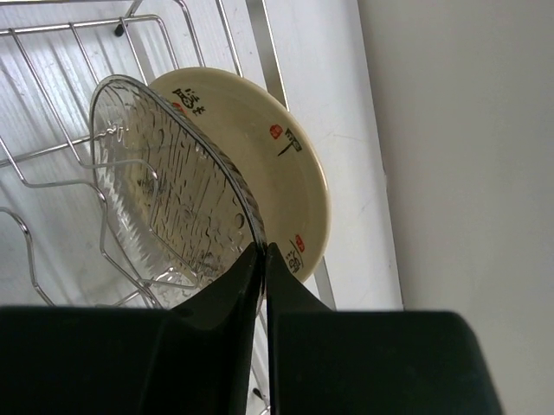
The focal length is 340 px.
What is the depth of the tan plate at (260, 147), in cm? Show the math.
Real size ≈ 11.4 cm
Opposite edges: (196, 67), (327, 240)
Size in the image = √((327 - 196)² + (240 - 67)²) = 217 px
Distance from the camera = focal length · real size / size in the image = 340 · 11.4 / 217 = 17.9 cm
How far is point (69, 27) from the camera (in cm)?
21.5
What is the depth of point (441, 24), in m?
0.38
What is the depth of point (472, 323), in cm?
53.5
